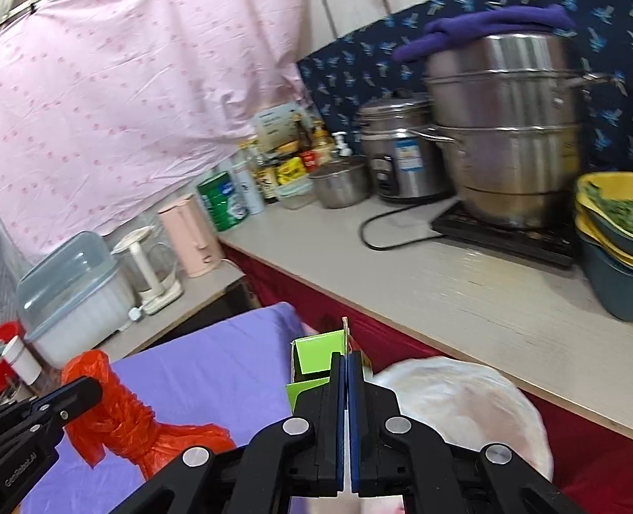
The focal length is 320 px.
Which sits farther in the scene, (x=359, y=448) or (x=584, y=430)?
(x=584, y=430)

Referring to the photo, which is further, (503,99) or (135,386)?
(135,386)

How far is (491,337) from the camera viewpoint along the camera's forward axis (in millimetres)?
348

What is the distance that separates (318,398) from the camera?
9.1cm

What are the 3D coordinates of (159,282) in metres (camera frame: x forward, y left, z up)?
(0.866, 0.466, -0.067)

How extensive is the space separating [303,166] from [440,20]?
87.9 centimetres

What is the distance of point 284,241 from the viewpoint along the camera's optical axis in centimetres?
82.4

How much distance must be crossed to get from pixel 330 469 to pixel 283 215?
0.973 meters

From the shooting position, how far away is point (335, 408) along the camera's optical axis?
84mm

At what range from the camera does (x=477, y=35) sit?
300 millimetres

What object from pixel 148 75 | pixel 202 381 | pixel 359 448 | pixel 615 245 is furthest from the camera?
pixel 148 75

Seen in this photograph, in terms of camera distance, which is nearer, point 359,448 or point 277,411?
point 359,448

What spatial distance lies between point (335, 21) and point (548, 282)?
3.869ft

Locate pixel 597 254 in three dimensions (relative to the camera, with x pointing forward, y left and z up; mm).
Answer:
(275, -334, 11)

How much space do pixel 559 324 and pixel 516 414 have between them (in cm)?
14.2

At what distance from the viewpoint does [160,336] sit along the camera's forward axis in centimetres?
76.7

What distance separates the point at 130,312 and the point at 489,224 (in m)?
0.953

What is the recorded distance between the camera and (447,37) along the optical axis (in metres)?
0.321

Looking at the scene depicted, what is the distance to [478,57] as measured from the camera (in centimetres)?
32.9

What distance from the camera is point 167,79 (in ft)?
3.007

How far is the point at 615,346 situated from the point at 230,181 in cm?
111.3

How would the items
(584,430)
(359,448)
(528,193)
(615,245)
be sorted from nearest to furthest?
(359,448)
(584,430)
(615,245)
(528,193)

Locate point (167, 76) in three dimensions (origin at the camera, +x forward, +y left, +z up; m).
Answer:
(0.913, 0.535, 0.641)
